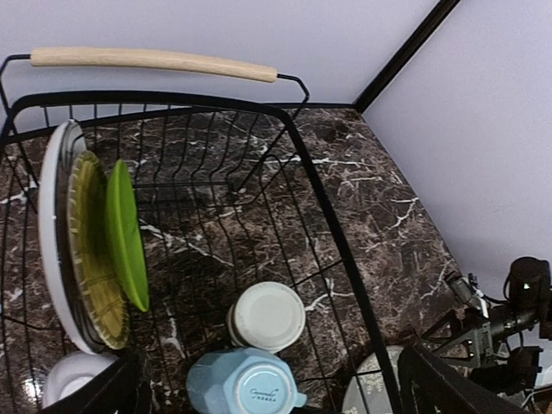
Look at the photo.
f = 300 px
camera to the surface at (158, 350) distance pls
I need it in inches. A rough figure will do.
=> 11
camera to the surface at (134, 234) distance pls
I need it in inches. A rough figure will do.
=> 12
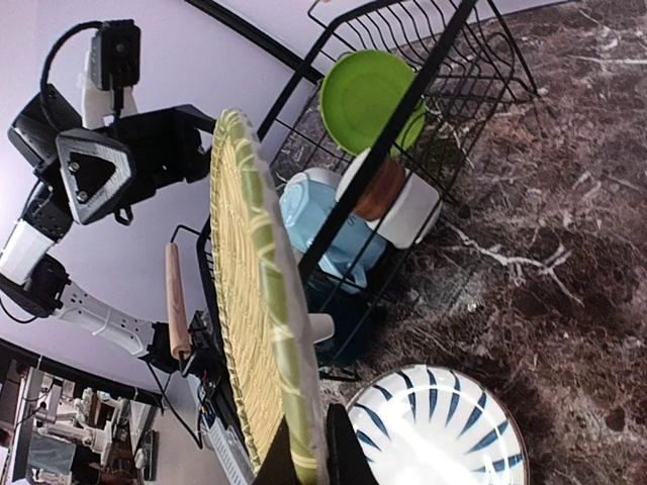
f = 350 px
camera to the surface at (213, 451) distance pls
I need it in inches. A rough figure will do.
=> 21
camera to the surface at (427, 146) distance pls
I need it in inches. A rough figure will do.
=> 17
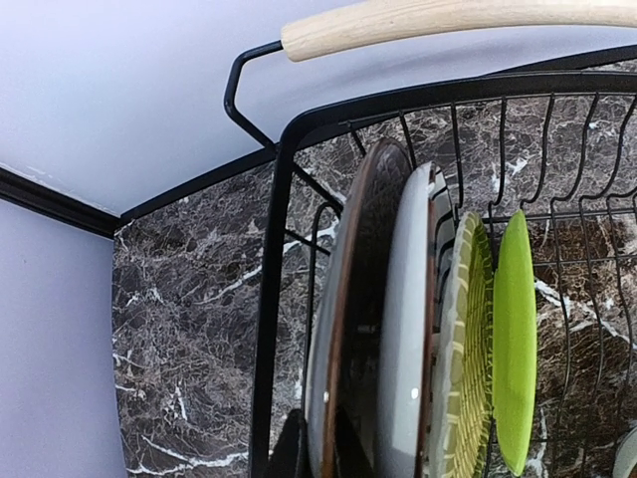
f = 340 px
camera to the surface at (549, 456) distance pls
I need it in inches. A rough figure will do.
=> 7
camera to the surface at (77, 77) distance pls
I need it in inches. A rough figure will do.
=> 9
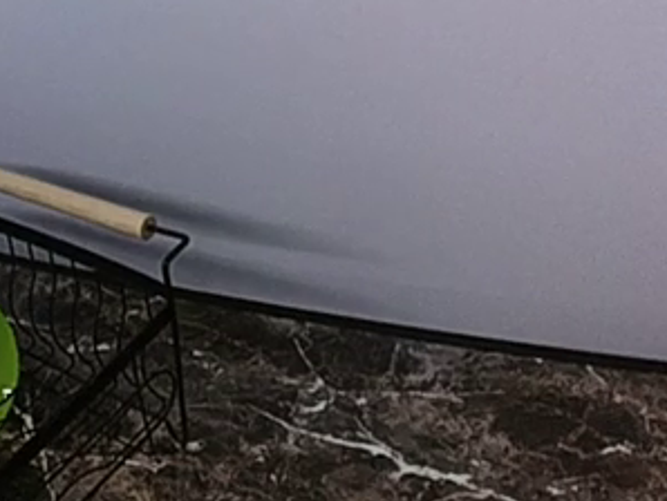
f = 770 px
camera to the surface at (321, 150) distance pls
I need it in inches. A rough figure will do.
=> 26
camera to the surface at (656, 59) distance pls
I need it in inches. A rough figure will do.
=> 21
